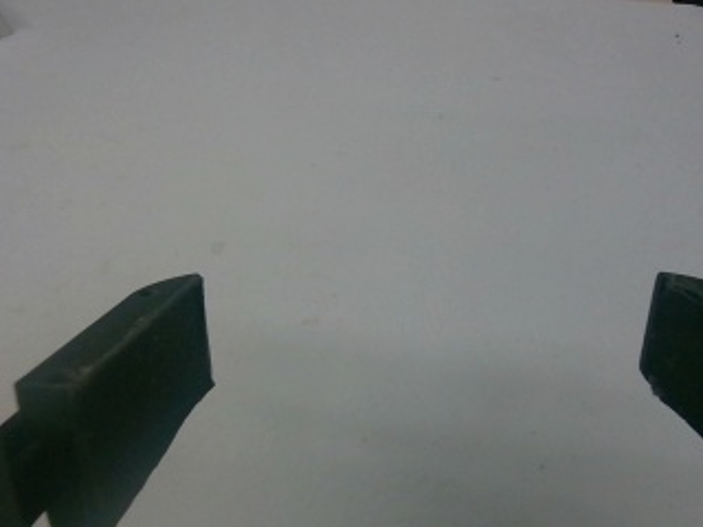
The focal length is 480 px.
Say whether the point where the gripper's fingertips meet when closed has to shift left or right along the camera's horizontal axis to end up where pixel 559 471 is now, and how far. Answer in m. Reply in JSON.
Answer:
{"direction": "right", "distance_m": 0.045}

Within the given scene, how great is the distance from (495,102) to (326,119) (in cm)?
9.4

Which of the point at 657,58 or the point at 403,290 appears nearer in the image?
the point at 403,290

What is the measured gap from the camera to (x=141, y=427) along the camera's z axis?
0.233ft

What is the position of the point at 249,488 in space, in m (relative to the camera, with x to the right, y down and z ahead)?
(-0.030, 0.067, 0.143)

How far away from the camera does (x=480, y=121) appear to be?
9.81 inches

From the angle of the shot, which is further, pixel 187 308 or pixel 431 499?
pixel 431 499

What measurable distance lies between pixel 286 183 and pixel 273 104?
0.239 ft

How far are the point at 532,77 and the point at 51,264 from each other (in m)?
0.27

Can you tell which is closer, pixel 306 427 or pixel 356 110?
pixel 306 427

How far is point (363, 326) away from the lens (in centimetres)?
17.5

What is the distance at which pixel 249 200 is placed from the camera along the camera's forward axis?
22.6 cm

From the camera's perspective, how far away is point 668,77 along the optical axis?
26.1 cm

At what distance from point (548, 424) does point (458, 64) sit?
0.22 m

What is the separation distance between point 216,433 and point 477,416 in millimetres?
83

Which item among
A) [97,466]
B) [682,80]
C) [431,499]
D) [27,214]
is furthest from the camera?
[682,80]

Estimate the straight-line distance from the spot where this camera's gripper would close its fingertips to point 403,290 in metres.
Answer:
0.07

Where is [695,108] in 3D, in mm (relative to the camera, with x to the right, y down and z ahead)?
(182, -82, 241)

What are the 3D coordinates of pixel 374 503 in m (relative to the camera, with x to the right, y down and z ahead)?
(0.007, 0.069, 0.136)

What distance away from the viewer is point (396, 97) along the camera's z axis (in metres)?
0.27

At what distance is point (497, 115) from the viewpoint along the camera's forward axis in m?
0.25

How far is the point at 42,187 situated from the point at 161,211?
0.234 feet

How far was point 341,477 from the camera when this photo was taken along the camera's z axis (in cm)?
14.2

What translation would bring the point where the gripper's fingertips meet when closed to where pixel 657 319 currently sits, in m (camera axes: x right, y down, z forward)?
(0.042, 0.004, -0.025)

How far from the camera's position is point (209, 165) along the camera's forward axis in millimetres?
246

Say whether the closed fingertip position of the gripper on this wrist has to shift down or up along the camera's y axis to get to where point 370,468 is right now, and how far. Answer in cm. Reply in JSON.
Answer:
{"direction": "down", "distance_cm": 5.5}

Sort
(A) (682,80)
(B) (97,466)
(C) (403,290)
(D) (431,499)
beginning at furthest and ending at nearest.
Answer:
(A) (682,80) → (C) (403,290) → (D) (431,499) → (B) (97,466)
